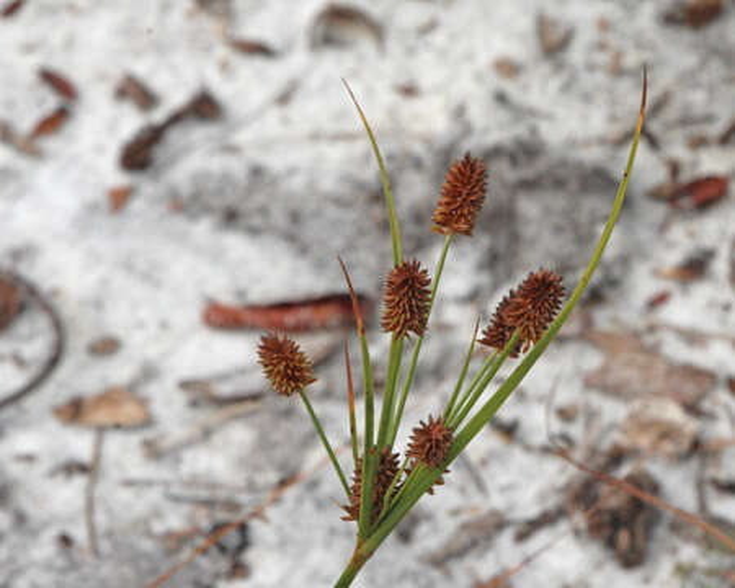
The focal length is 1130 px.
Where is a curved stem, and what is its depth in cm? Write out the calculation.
Pixel: (418, 342)
Edges: (391, 446), (449, 236)
Apparent size = √((449 − 391)² + (446 − 236)²) = 218 px
Physical size ≈ 4.5 cm
Distance from the camera = focal length × physical size / apparent size = 1130 × 4.5 / 218 = 23.3 cm
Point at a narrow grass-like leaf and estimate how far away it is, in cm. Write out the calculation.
Pixel: (369, 414)
Edges: (340, 260), (366, 534)
Apparent size = √((366 − 340)² + (534 − 260)²) = 275 px
Physical size ≈ 5.6 cm
Distance from the camera = focal length × physical size / apparent size = 1130 × 5.6 / 275 = 23.0 cm
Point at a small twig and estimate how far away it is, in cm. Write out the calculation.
Pixel: (92, 492)
Edges: (90, 552), (97, 428)
Apparent size = √((97 − 90)² + (552 − 428)²) = 124 px
Physical size ≈ 4.0 cm
Distance from the camera = focal length × physical size / apparent size = 1130 × 4.0 / 124 = 36.5 cm
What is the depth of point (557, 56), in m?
0.482
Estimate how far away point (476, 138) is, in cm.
45.3
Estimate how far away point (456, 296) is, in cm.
41.5
